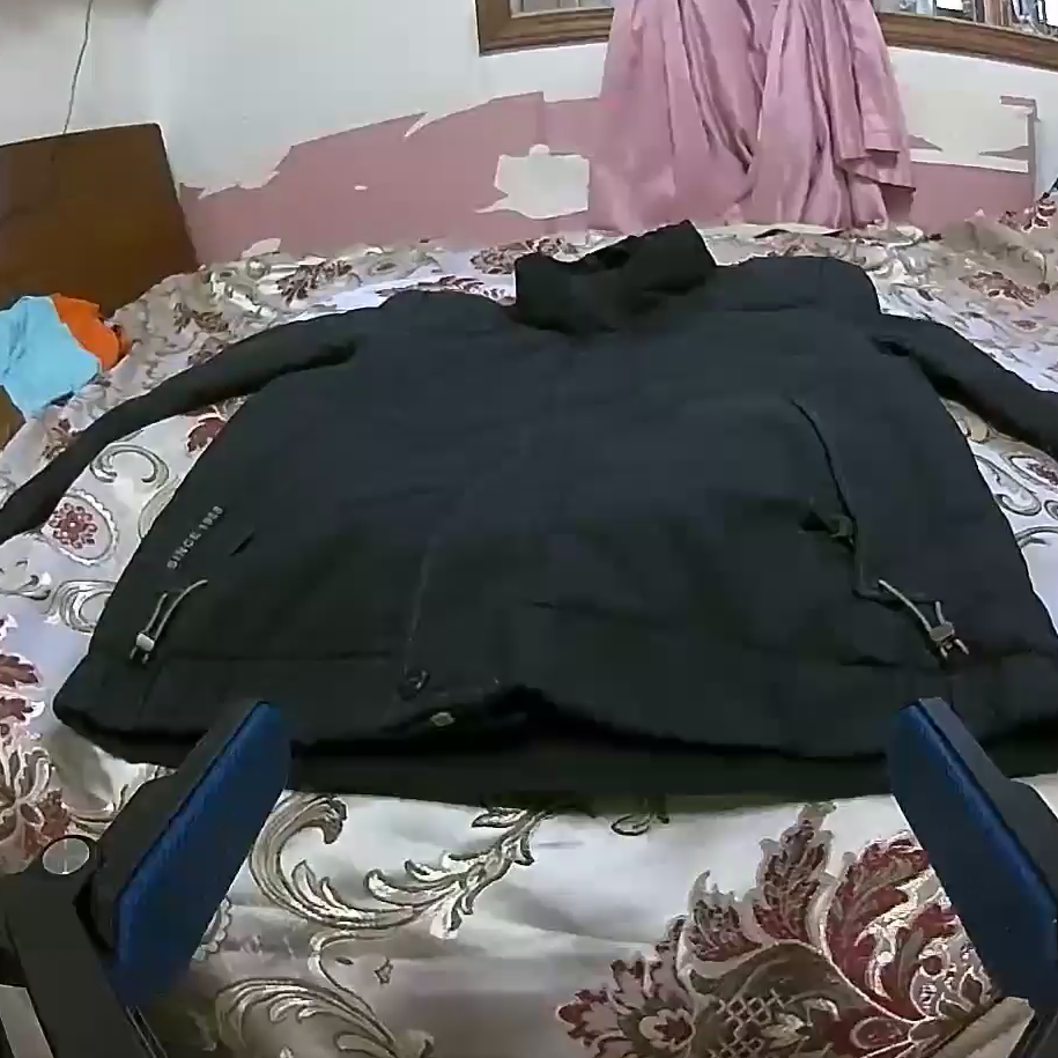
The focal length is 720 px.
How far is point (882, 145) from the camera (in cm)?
125.6
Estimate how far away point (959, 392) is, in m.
0.549
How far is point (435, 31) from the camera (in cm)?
137.3
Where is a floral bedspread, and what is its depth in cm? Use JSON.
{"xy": [591, 985], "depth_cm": 21.3}
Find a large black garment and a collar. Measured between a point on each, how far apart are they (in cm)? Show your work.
Large black garment: at (668, 520), depth ≈ 33.6 cm
Collar: at (598, 291), depth ≈ 76.2 cm
Offset across the image ≈ 24.0 cm
Depth offset = 76.2 − 33.6 = 42.6 cm
Total distance = √(offset across the image² + depth offset²) = √(24.0² + 42.6²) = 48.9 cm
